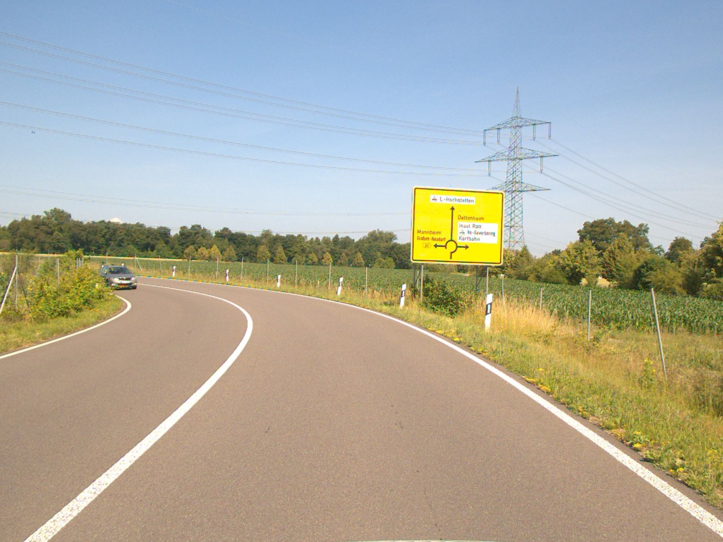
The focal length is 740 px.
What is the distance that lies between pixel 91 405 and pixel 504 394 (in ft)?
16.1

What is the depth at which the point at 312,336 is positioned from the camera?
680 inches

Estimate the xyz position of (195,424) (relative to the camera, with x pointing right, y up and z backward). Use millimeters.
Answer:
(-1644, -1458, -7436)

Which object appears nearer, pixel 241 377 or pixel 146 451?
pixel 146 451

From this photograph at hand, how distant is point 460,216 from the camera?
26.9m

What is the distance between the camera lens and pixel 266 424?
739 cm

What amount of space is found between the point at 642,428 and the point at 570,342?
31.7 ft

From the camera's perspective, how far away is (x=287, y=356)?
1338cm

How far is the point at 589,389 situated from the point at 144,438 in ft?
17.1

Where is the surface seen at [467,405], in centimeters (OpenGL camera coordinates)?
(122, -147, -846)

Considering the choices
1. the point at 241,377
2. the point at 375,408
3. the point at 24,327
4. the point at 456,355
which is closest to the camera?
the point at 375,408

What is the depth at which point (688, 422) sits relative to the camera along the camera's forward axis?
7417 mm

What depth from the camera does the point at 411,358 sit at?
42.3 ft

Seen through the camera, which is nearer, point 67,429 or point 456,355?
point 67,429

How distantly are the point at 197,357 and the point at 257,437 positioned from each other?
22.2ft

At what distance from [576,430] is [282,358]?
6701mm

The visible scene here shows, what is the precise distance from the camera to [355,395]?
9242 mm

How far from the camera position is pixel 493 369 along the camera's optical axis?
1144 centimetres

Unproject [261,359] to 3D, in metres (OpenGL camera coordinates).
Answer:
(-1.74, -1.47, -13.01)

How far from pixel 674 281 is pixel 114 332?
52.8m

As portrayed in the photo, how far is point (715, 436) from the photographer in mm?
6795

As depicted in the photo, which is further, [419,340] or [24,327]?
[24,327]

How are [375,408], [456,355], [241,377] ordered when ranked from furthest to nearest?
1. [456,355]
2. [241,377]
3. [375,408]
